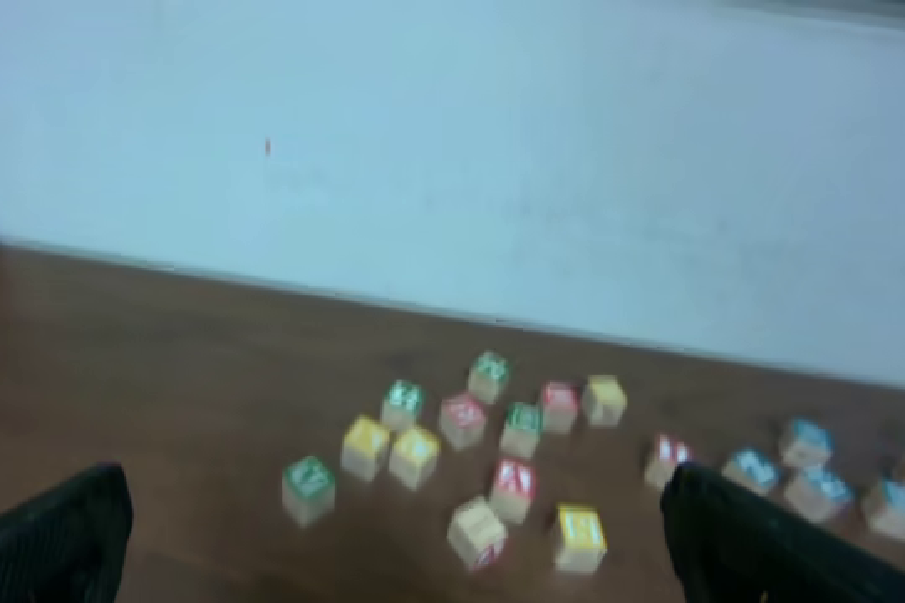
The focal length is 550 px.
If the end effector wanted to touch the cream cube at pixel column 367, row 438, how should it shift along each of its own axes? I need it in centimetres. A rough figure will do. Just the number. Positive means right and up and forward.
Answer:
-2, -22, 28
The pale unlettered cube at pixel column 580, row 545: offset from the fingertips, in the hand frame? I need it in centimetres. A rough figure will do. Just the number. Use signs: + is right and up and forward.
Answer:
13, -25, 20
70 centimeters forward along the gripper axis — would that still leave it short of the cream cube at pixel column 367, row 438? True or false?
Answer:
false
